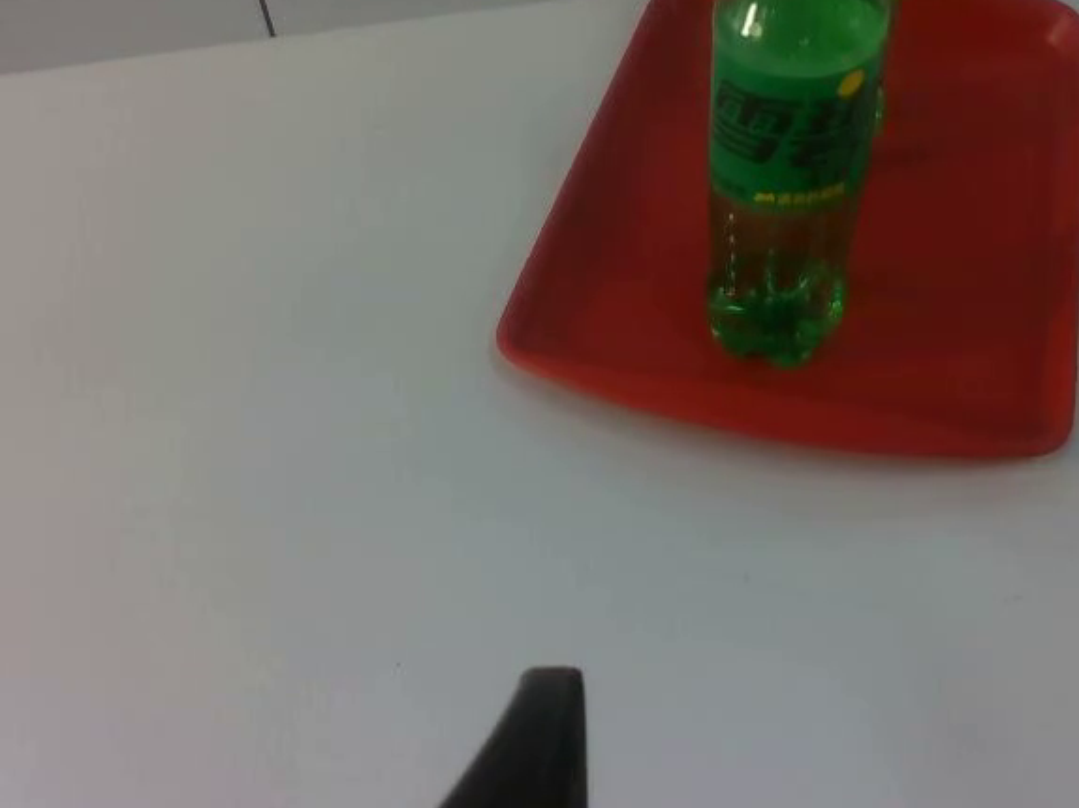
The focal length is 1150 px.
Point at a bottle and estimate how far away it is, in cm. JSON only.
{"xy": [799, 21], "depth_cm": 40.0}
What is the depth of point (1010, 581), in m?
0.451
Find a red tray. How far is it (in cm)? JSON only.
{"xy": [950, 359], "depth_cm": 52.1}
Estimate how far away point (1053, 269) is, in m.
0.550
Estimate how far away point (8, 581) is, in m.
0.468
